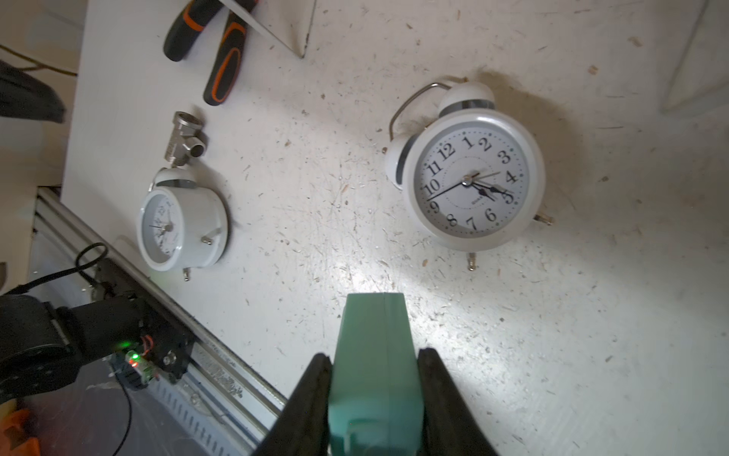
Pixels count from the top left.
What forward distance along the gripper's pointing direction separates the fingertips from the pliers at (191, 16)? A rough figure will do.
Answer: 25 cm
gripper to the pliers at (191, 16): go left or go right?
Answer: Left
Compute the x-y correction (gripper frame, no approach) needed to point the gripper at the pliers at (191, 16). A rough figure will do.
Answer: Left: 18 cm; up: 15 cm
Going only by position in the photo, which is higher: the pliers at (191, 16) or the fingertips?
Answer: The pliers at (191, 16)
